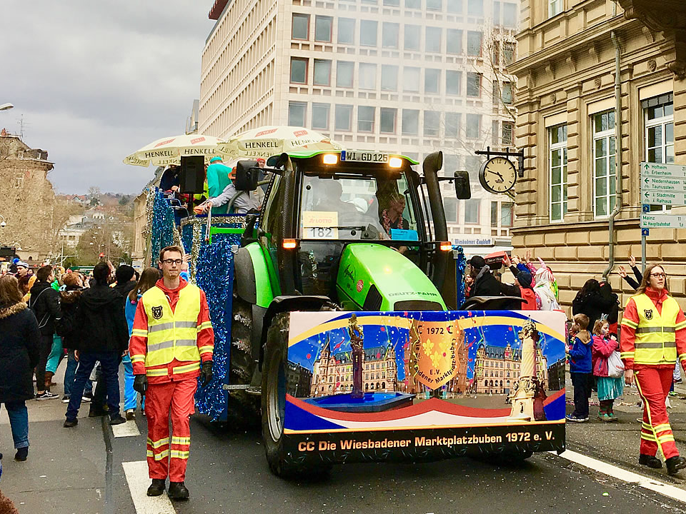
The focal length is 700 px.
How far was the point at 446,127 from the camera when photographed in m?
39.6

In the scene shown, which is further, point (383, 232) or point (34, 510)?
point (383, 232)

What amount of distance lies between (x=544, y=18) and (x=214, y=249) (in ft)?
48.4

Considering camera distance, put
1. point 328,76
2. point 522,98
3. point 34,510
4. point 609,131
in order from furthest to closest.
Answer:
point 328,76 → point 522,98 → point 609,131 → point 34,510

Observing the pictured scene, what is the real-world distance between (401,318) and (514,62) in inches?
631

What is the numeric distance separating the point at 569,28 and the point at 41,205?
2452 inches

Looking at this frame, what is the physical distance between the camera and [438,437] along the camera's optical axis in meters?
5.25

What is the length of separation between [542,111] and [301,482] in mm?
15544

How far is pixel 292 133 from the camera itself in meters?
11.9

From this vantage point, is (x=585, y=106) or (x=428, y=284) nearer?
(x=428, y=284)

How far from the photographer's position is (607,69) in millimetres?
16319

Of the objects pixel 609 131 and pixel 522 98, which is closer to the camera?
pixel 609 131

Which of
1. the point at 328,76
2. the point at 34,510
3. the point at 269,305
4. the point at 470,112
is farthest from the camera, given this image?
the point at 328,76

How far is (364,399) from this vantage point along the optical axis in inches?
202

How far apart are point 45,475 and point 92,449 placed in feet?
3.04

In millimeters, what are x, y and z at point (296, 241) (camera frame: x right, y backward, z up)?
(-419, -6429, 140)

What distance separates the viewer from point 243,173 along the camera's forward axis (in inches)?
260

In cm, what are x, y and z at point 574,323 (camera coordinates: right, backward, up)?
(284, -859, -82)

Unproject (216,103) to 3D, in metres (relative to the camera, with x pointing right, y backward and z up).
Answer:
(-12.58, -70.18, 15.21)

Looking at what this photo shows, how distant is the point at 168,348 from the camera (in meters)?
5.36

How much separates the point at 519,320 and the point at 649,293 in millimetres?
1709

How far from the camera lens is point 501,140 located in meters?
40.9

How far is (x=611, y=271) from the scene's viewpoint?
626 inches
